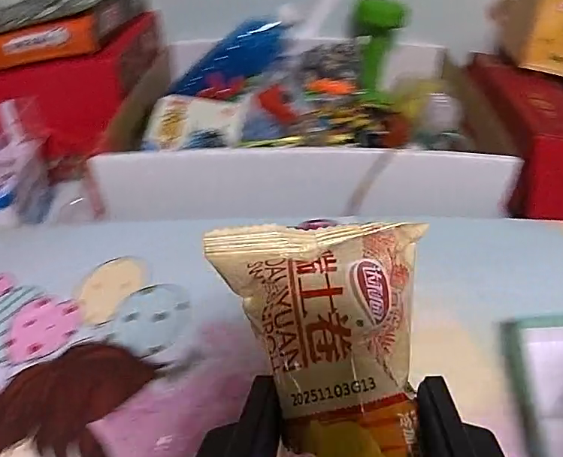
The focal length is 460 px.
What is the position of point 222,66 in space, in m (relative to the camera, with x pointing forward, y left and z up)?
(0.590, 0.083, 0.217)

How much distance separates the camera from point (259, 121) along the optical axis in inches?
21.72

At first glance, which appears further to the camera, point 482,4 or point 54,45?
point 482,4

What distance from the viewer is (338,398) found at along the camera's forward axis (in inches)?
4.06

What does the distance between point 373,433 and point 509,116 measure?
498mm

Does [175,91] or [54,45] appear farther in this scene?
[175,91]

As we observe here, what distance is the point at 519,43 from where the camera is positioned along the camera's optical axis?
540 mm

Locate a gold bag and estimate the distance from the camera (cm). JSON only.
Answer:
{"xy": [340, 349], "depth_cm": 10.8}

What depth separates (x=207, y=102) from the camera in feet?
1.72

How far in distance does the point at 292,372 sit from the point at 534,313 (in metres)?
0.28

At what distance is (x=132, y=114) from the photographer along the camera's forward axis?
52.0 cm

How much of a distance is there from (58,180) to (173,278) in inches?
12.80

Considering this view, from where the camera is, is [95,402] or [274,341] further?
[95,402]

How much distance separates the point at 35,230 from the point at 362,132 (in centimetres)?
37.1

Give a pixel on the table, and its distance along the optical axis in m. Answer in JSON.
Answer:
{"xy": [497, 251], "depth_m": 0.364}

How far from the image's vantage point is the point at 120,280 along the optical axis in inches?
13.66

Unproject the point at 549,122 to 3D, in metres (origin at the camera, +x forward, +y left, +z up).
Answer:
(0.451, -0.298, 0.128)

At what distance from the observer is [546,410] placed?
0.25m

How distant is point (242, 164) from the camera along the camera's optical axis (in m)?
0.41
